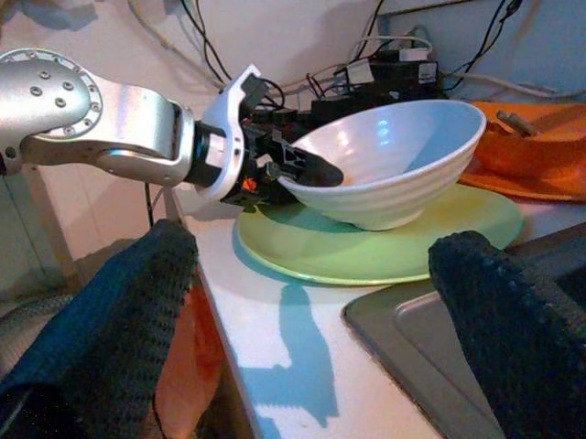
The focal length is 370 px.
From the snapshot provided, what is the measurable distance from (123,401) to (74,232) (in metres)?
0.893

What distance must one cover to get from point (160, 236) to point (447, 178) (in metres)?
0.204

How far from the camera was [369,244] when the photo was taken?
0.277 metres

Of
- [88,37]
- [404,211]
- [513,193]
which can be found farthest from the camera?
[88,37]

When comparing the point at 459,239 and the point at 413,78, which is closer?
the point at 459,239

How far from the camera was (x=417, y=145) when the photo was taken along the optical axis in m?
0.323

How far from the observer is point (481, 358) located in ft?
0.254

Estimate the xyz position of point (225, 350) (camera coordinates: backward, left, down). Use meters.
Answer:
(-0.219, 0.040, 0.083)

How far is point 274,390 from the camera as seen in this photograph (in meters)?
0.180

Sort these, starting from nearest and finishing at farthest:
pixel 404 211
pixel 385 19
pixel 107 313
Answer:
1. pixel 107 313
2. pixel 404 211
3. pixel 385 19

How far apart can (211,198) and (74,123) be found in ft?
0.347

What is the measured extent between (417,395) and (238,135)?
20.6 cm

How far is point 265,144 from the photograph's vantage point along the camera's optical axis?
29.4 cm

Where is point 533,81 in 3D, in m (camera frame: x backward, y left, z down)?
(-0.529, -0.352, -0.192)

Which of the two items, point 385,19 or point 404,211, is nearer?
point 404,211

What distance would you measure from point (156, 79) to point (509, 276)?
0.773 metres

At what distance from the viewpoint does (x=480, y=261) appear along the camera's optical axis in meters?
0.079

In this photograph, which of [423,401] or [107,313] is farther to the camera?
[423,401]

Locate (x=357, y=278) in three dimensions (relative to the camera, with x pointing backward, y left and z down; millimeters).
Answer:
(-233, -41, 42)

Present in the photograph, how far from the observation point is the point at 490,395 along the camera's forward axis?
7.5 centimetres

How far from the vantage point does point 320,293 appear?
240 mm

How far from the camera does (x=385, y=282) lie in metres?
0.221

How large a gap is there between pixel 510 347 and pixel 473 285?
1.5cm
